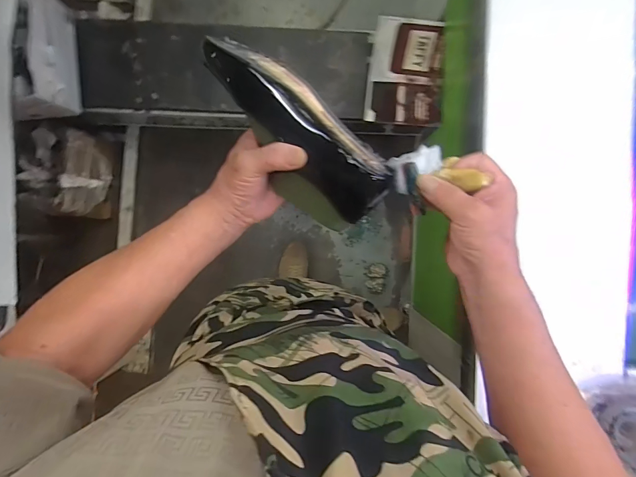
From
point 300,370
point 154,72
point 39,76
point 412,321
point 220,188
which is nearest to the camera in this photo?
point 300,370

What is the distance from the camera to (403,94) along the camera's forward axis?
116.9 cm

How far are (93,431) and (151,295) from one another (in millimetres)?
175

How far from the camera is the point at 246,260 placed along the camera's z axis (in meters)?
1.410

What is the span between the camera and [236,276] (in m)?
1.402

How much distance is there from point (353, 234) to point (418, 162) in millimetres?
1107

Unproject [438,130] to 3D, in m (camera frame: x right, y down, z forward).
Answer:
(0.342, -0.306, 1.074)

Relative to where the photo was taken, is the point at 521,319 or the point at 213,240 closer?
the point at 521,319

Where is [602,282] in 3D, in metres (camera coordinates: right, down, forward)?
(0.500, 0.077, 0.664)

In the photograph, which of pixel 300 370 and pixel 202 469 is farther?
pixel 300 370

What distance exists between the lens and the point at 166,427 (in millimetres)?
201

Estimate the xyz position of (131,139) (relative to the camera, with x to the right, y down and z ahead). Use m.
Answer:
(-0.693, -0.366, 1.403)

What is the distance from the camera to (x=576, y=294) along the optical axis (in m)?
0.687

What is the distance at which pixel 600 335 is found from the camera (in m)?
0.646

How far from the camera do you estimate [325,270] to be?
1482 mm

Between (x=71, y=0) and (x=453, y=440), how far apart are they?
1.752 m

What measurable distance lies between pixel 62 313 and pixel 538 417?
1.382 ft

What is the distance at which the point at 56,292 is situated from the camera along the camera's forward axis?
0.345m

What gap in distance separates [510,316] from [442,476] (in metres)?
0.170

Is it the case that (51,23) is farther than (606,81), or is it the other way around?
(51,23)

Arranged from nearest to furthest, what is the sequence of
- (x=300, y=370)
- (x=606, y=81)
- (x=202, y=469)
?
1. (x=202, y=469)
2. (x=300, y=370)
3. (x=606, y=81)

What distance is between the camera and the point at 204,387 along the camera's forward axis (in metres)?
0.231
